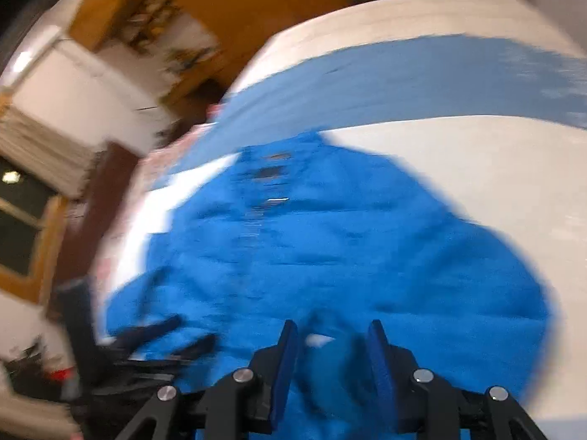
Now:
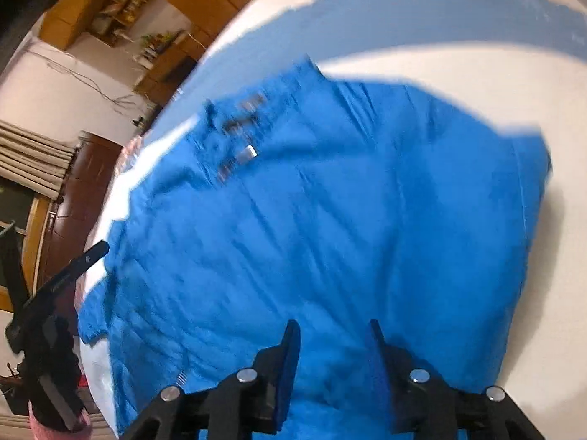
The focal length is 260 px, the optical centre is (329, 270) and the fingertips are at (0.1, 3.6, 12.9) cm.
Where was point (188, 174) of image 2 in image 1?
[226, 208]
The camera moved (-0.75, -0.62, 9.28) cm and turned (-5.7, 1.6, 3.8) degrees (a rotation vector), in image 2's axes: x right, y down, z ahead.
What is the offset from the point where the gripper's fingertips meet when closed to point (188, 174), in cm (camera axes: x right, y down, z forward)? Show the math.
Same point in image 1: (226, 208)
Lens distortion: too large to triangulate
Depth by eye ≈ 26.1 cm
Right of the camera ≈ -16.7 cm
Down from the camera ≈ -11.4 cm
Offset = (right, down, depth) − fingertips = (-16.7, -11.4, 26.1) − (0.1, 3.6, 12.9) = (-16.8, -15.0, 13.2) cm
Would closing now pinch that exact spot? no
